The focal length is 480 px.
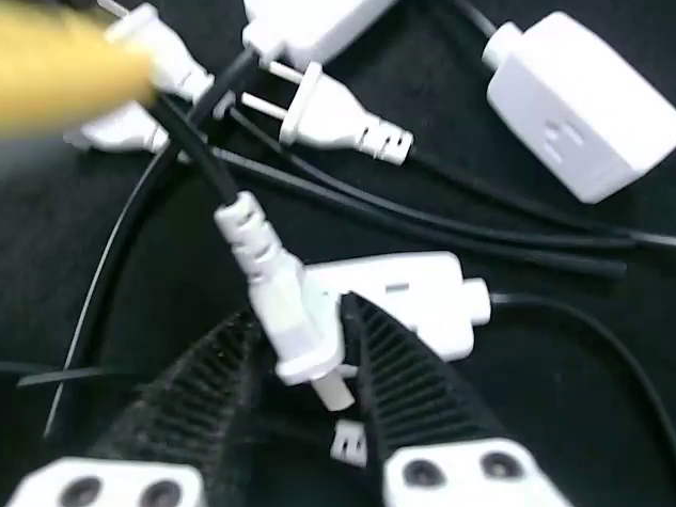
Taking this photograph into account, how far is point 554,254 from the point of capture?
0.145 m

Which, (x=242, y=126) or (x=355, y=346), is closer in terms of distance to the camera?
(x=355, y=346)

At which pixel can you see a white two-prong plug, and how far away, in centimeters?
[288, 307], 9.8 centimeters

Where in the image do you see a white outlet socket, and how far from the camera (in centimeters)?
[411, 298], 13.2 centimeters

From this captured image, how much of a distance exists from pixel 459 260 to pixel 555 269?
0.029m

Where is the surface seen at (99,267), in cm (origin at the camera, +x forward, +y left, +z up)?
(14.2, 7.0, -0.4)

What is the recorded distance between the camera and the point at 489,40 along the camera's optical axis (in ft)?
0.507

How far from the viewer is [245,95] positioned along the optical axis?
0.484ft

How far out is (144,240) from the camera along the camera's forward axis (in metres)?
0.147

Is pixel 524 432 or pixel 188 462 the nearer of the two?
pixel 188 462

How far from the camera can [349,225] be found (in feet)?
0.485

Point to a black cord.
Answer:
[199,158]

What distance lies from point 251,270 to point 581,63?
0.332 feet

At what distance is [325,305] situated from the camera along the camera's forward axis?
11.0 cm

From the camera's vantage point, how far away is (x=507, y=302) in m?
0.144

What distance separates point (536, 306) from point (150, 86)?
12.0 centimetres

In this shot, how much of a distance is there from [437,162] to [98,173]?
0.342 ft

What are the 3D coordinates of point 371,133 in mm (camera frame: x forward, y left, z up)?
(144, -10, 36)

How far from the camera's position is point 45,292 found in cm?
14.4

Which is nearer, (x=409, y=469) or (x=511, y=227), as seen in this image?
(x=409, y=469)
